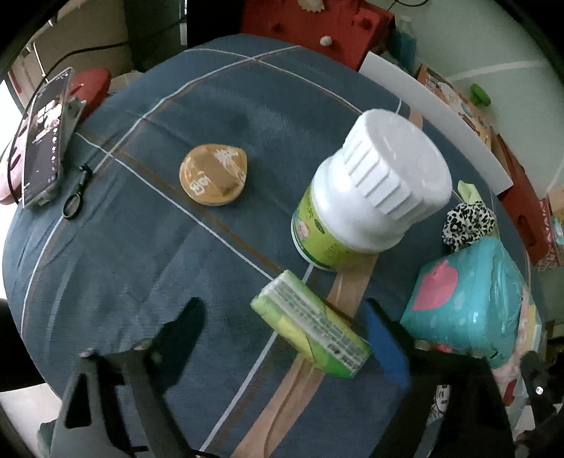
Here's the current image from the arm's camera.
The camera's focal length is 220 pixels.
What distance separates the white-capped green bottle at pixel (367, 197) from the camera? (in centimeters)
7.5 cm
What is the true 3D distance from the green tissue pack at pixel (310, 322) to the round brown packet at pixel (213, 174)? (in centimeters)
11.2 cm
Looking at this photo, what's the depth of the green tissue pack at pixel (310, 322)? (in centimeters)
9.3 cm
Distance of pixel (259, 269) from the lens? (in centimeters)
14.0 cm
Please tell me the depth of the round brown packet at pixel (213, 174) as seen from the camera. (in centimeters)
13.9 cm
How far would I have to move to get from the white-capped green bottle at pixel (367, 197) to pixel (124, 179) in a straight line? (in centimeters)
17.0 cm
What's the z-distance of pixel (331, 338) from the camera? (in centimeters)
9.2 cm
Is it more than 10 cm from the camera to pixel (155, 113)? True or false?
True
